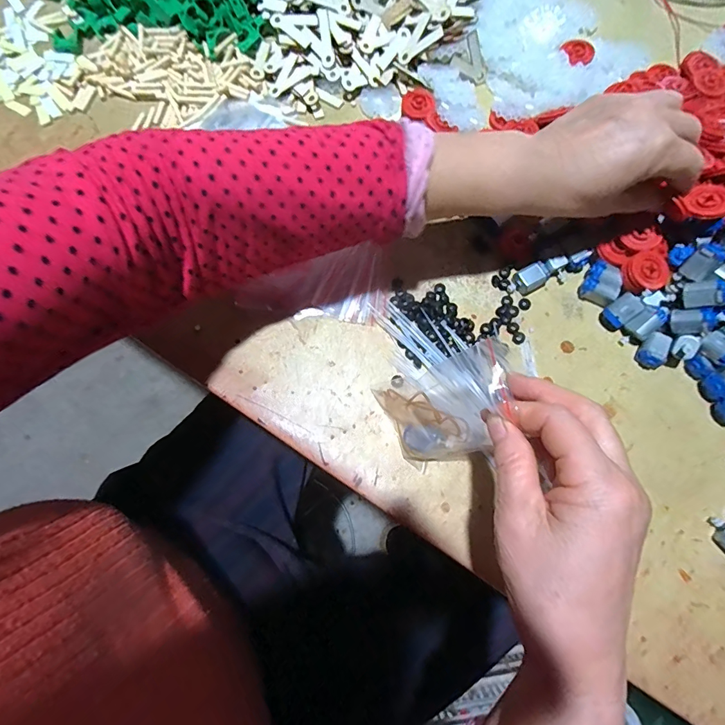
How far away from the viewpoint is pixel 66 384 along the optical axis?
94.7 centimetres

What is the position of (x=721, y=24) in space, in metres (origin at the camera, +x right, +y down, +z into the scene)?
(0.371, -0.349, 0.410)

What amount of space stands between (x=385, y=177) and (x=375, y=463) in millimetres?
200

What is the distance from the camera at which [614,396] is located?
32.5cm

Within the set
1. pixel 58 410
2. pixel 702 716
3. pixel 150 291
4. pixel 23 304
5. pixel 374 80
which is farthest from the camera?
pixel 58 410

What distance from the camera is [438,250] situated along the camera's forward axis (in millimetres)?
357

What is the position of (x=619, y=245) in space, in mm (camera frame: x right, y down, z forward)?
(213, -97, 329)

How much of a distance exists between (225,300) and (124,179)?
5.60 inches

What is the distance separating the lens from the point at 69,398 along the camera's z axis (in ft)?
3.13

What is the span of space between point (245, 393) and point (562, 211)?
275mm

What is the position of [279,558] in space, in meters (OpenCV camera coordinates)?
(-0.090, 0.214, 0.433)

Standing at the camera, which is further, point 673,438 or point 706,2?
point 706,2

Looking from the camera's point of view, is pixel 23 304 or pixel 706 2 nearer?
pixel 23 304

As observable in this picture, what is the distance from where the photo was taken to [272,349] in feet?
1.08

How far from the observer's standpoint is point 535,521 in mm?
185

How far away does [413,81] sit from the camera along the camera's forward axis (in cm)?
39.5

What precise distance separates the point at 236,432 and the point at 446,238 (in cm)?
28.1

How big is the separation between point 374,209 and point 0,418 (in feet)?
3.45

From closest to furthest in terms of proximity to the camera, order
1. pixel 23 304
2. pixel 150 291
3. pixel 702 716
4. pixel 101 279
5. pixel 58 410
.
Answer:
pixel 23 304 → pixel 101 279 → pixel 150 291 → pixel 702 716 → pixel 58 410

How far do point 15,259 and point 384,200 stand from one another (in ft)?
0.61

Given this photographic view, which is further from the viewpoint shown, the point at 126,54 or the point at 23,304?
the point at 126,54

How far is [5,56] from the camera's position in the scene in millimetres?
400

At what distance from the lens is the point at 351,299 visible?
0.34m
